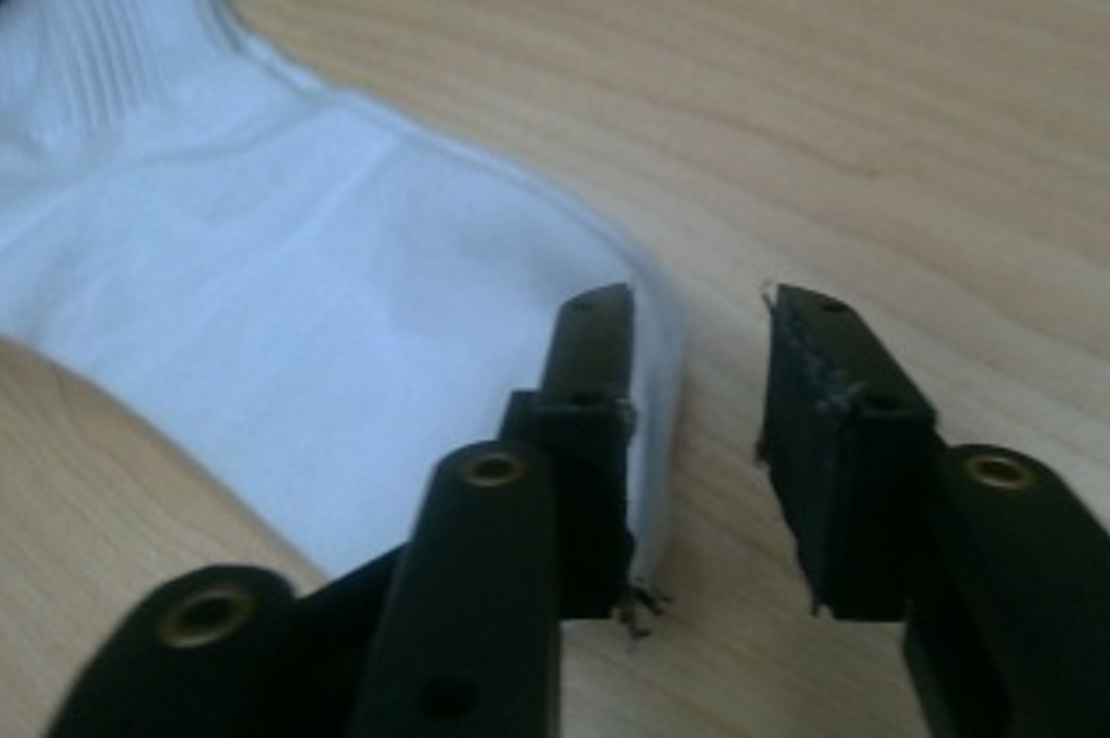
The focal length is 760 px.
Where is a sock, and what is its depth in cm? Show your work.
Pixel: (288, 267)
Edges: (176, 439), (397, 115)
Size in pixels = sqrt((397 - 176)^2 + (439 - 115)^2) = 392 px
Physical size ≈ 8.9 cm
Distance from the camera = focal length * physical size / size in pixels = 760 * 8.9 / 392 = 17.3 cm
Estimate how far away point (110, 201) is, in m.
0.184
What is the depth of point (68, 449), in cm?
16.3
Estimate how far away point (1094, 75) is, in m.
0.171
